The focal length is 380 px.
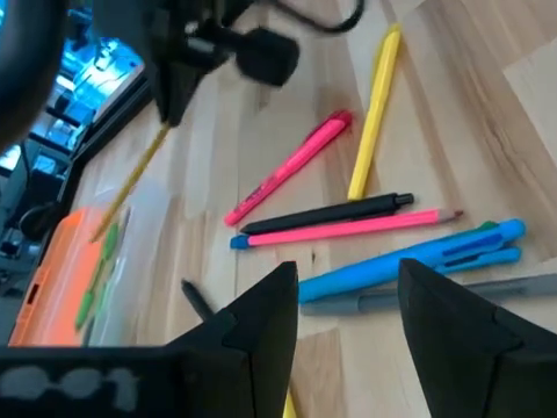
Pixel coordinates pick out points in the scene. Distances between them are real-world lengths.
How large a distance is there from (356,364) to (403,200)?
0.092m

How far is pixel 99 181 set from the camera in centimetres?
64.5

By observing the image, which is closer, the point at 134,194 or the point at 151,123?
the point at 134,194

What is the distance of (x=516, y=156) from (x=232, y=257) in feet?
0.699

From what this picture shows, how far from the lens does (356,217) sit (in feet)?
0.750

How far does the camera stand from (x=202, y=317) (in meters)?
0.293

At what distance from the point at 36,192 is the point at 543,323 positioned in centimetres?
378.4

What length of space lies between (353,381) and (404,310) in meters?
0.113

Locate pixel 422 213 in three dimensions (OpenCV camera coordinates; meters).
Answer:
(0.078, 0.002, 0.195)

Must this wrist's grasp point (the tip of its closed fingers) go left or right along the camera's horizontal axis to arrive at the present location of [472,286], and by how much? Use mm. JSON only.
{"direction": "right", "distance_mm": 67}

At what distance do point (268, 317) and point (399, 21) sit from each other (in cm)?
27.9

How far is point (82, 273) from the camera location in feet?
1.508

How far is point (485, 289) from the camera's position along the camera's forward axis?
0.514ft

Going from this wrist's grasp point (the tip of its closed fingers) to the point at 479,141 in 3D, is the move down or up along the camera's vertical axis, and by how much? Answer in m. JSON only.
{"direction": "up", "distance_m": 0.057}

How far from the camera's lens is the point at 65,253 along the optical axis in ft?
1.728

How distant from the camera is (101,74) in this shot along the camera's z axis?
14.710 ft

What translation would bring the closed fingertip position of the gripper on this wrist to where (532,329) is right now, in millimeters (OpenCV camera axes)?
(23, 1, -46)

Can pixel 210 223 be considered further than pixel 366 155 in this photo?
Yes

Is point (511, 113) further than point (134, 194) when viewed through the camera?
No

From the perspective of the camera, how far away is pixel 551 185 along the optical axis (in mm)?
158

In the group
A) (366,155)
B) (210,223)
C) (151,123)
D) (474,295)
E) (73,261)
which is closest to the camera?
(474,295)

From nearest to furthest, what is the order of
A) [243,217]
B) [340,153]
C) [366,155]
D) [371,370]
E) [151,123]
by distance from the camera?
1. [371,370]
2. [366,155]
3. [340,153]
4. [243,217]
5. [151,123]

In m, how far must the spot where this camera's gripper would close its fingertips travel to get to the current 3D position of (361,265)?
0.097

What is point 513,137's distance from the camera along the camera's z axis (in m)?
0.179

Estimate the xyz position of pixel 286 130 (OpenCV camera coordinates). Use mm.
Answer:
(7, -67, 324)

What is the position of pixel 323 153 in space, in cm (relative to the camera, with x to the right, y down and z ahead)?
(3.4, -4.1, 27.8)

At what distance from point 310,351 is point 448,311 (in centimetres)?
15.9
